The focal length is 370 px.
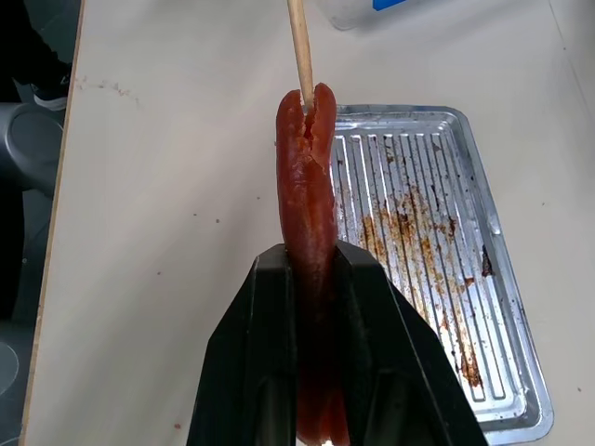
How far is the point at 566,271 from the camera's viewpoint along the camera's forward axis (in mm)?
243

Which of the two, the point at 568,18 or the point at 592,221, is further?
the point at 568,18

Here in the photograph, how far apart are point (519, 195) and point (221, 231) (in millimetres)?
209

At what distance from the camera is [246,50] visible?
0.923ft

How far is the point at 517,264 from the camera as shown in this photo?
0.243 m

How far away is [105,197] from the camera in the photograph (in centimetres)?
24.3

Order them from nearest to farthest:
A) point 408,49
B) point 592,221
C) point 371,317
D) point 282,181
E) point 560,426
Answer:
point 371,317 < point 282,181 < point 560,426 < point 592,221 < point 408,49

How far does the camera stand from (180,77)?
0.272m

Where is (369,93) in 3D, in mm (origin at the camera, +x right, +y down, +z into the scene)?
(59, -98, 276)

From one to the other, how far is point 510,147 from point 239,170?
0.199m

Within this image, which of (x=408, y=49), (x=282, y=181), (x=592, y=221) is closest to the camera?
(x=282, y=181)

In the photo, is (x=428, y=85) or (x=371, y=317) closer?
(x=371, y=317)

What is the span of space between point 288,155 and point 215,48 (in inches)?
9.00

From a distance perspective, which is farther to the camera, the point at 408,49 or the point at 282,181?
the point at 408,49

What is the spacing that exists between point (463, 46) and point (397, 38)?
0.054 metres

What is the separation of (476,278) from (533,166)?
9.9 cm

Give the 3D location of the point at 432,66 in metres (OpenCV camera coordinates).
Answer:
(0.111, -0.124, 0.287)

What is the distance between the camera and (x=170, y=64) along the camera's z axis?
274 millimetres

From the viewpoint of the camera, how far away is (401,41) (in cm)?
29.3

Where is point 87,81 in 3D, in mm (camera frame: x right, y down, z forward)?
(-149, -105, 266)

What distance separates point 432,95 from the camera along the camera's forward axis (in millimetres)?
278

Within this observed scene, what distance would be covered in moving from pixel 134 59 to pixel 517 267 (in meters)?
0.311

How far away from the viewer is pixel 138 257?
0.233 meters
